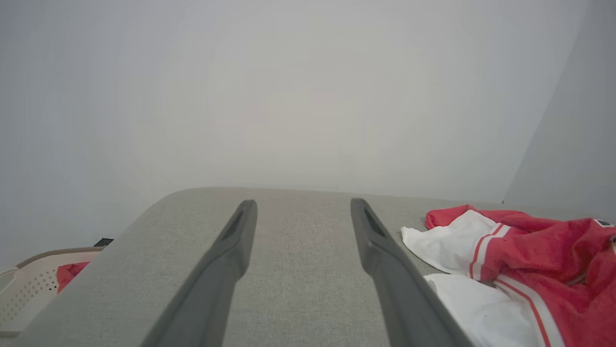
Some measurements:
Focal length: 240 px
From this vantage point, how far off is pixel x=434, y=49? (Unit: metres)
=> Approximately 0.570 m
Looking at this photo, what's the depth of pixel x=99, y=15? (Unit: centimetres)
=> Approximately 51.1 cm
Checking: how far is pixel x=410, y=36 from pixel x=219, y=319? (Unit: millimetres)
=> Approximately 685 mm
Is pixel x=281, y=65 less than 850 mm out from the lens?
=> Yes
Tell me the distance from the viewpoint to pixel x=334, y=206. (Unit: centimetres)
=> Approximately 45.3 cm
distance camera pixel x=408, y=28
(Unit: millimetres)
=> Approximately 550 mm
